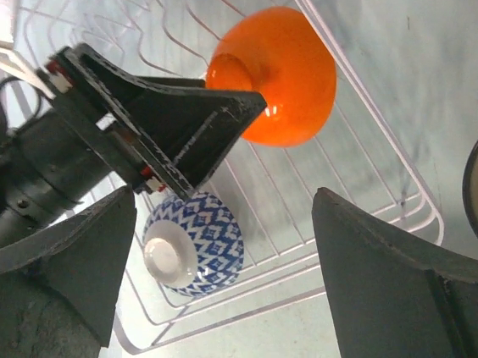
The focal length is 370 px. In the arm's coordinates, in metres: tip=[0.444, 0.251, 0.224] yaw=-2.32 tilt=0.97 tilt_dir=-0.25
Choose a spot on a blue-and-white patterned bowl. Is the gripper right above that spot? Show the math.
Blue-and-white patterned bowl: at (192, 231)
Spot straight below the gripper: (357, 158)
Offset right in the image ≈ -0.131 m
Offset up in the image ≈ -0.071 m
Image right, in the arm's axes = (cos(yaw), sin(yaw)) = (cos(-2.32), sin(-2.32)) = (-0.681, -0.732)
Image up, in the arm's axes = (-sin(yaw), cos(yaw)) = (0.732, -0.681)
Move = offset right × image right + offset up × image up = -0.131 × (-0.681, -0.732) + (-0.071) × (0.732, -0.681) = (0.037, 0.144) m
New position = tip + move = (0.444, 0.251) + (0.037, 0.144) = (0.481, 0.395) m
Distance to move = √(0.037² + 0.144²) = 0.149 m
Lined up (within 0.02 m)? 0.149 ≥ 0.02, so no
